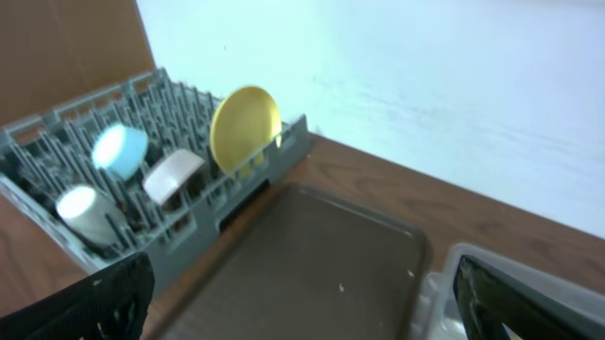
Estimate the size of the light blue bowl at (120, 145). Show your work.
Actual span ≈ 9.2 cm
Opposite edges: (110, 171), (130, 127)
Span in the image = √((130 − 110)² + (171 − 127)²) = 48 px
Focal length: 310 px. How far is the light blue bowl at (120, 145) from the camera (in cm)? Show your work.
Distance from the camera = focal length × actual span / span in the image = 310 × 9.2 / 48 = 59.4 cm
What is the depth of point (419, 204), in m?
0.604
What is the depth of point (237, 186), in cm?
55.5
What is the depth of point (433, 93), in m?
0.571
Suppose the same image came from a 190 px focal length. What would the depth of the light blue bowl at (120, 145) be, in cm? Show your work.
Distance from the camera = focal length × actual span / span in the image = 190 × 9.2 / 48 = 36.4 cm
